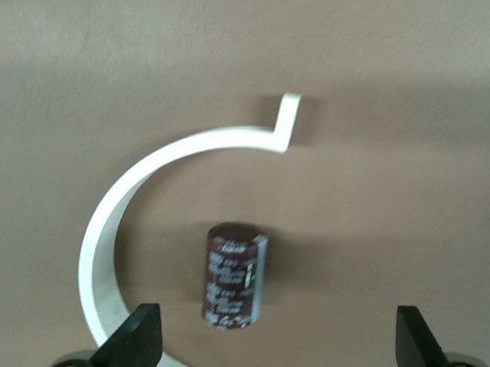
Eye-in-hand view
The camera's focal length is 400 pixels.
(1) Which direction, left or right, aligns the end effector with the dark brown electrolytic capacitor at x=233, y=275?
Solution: Left
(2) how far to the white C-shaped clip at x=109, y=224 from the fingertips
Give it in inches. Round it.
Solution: About 4 inches
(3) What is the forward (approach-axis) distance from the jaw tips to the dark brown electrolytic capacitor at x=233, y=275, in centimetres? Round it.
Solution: About 3 centimetres
